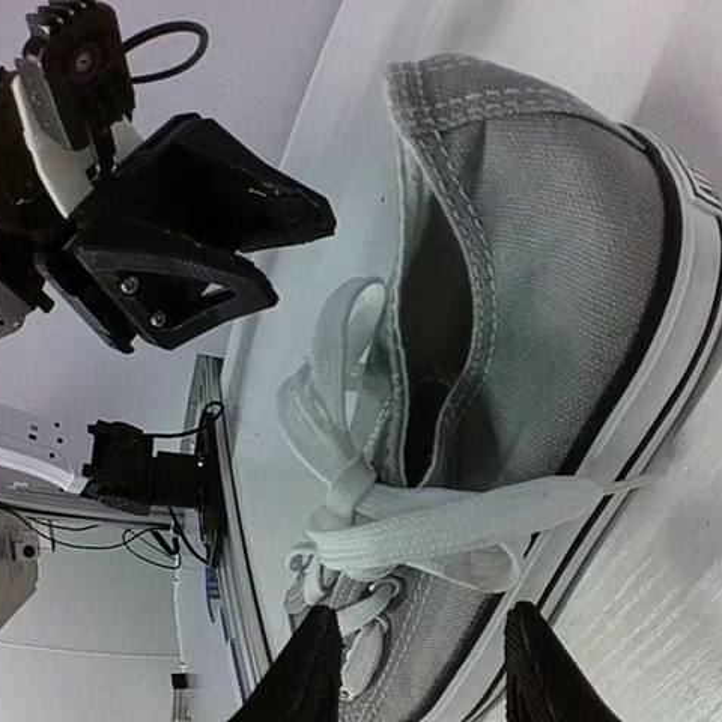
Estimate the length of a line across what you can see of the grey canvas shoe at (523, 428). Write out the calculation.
Actual size ≈ 8.4 cm
Endpoints: (310, 355), (641, 469)
Size in the image = √((641 - 310)² + (469 - 355)²) = 350 px
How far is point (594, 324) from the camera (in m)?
0.092
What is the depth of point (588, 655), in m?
0.117
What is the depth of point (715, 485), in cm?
9.9
